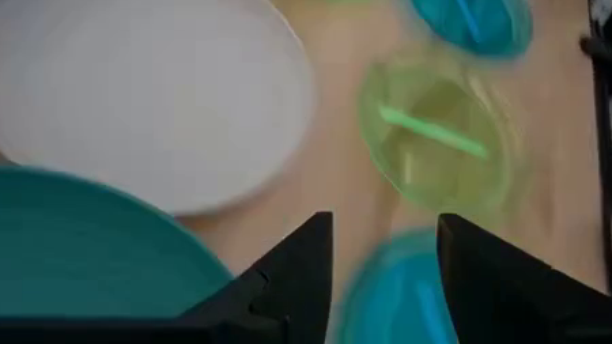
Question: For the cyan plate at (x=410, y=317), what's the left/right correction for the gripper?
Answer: 0.026 meters to the right, roughly.

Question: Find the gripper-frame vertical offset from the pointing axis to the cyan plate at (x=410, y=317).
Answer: Moving 0.130 meters down aligns it.

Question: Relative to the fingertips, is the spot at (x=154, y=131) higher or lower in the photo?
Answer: In the photo, the spot at (x=154, y=131) appears higher than the fingertips.

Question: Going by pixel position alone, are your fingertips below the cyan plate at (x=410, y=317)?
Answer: No.

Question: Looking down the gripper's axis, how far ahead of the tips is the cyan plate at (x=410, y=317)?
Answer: Still 0.126 meters.

